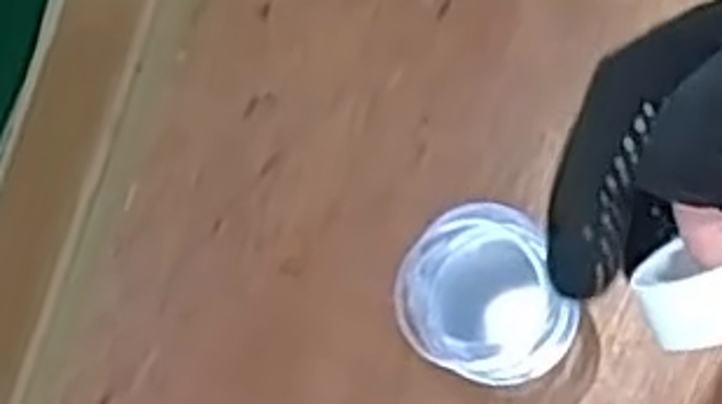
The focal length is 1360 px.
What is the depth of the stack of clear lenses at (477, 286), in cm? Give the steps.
Edges: (394, 310), (582, 311)
True size ≈ 5.8 cm
Size in pixels = √((582 - 394)² + (311 - 310)²) = 188 px
Depth = focal length × true size / size in pixels = 1360 × 5.8 / 188 = 42.0 cm
